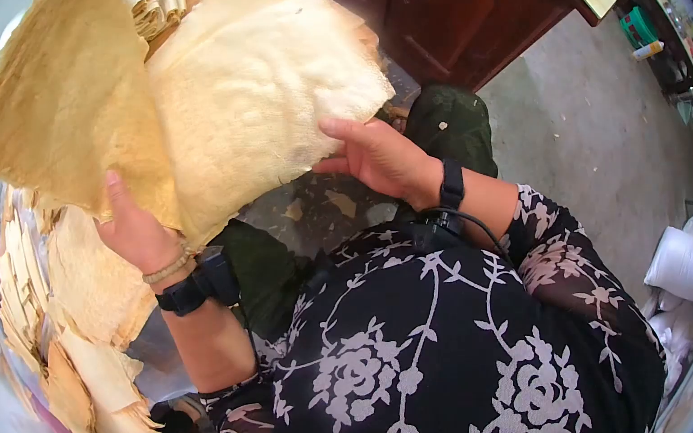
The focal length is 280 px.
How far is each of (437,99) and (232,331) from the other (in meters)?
0.42

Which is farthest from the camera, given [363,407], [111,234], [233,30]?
[233,30]

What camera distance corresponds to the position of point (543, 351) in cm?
14.1

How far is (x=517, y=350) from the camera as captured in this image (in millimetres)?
150

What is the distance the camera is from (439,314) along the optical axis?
0.21 meters

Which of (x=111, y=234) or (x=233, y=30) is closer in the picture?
(x=111, y=234)

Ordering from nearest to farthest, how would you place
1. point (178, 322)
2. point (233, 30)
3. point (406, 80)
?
point (178, 322)
point (233, 30)
point (406, 80)

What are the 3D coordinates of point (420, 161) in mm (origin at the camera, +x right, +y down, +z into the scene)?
(81, -60, 289)

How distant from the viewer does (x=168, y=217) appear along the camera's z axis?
286mm

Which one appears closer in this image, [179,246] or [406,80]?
[179,246]

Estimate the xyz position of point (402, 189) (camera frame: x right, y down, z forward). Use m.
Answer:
(0.062, -0.030, 0.302)

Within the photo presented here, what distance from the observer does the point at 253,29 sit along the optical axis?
0.33m

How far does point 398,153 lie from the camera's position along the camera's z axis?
0.928 feet

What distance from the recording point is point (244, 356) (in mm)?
302

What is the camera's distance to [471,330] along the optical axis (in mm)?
184

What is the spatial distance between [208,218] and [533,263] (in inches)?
16.29

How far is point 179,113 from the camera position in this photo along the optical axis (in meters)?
0.34

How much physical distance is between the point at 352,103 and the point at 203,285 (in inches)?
10.91

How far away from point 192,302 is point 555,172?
1.28 meters

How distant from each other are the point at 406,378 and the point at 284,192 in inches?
29.82

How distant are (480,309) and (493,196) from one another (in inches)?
5.81

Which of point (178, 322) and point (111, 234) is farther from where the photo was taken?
point (178, 322)

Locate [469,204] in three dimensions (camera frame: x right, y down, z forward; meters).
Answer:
(0.135, -0.013, 0.281)
